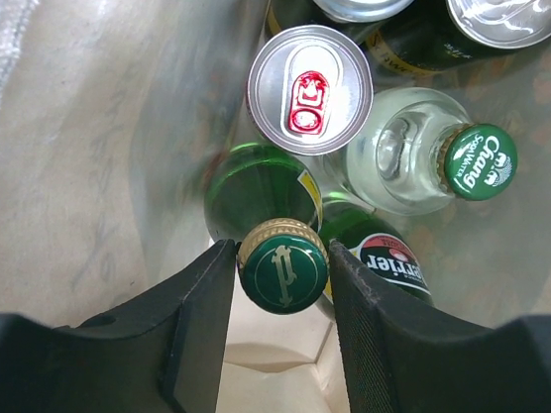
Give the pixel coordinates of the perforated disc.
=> This image doesn't seem to have a perforated disc in it.
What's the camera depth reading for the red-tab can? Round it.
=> I'd estimate 15 centimeters.
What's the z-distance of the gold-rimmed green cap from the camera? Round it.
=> About 11 centimeters.
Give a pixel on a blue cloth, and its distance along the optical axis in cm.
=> No blue cloth in view, so I can't say.
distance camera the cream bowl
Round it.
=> The camera can't see the cream bowl from here.
